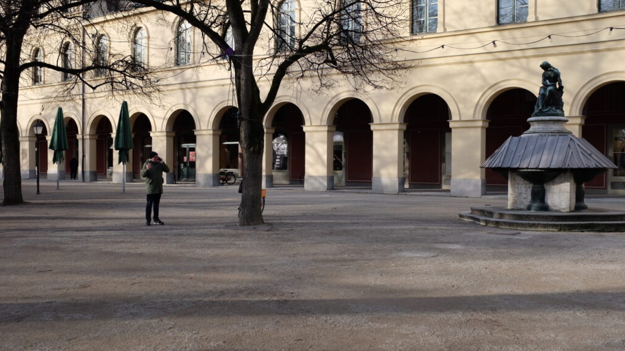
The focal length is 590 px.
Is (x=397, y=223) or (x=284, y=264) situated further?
(x=397, y=223)

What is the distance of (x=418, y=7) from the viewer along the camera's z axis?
2161 cm

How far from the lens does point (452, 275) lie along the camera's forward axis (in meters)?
6.68

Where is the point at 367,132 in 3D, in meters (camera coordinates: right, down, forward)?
(2.61, -2.05, 27.80)

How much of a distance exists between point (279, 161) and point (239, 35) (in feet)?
64.0

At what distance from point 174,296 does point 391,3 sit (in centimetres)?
1782

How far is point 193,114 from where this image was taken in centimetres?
2781

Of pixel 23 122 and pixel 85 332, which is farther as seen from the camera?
pixel 23 122

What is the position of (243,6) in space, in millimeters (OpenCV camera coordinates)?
(-2912, -7099, 24659)

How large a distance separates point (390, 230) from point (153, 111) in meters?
20.9

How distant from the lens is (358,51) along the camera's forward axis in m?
12.9

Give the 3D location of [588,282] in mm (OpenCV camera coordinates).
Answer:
(2979, 1158, 6351)

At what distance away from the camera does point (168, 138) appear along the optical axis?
2879 centimetres

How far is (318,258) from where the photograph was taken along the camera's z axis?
791 centimetres

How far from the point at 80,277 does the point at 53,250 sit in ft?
7.73

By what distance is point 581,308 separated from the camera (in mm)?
5272

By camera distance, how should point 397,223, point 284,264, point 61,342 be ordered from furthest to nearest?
1. point 397,223
2. point 284,264
3. point 61,342

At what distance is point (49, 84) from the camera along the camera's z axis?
33732mm

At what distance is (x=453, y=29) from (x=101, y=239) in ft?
50.2

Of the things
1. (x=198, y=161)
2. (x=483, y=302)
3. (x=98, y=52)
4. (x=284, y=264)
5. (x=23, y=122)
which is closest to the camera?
(x=483, y=302)

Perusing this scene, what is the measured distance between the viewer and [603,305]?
212 inches

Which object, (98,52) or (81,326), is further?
(98,52)

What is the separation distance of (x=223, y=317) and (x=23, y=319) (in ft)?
5.43
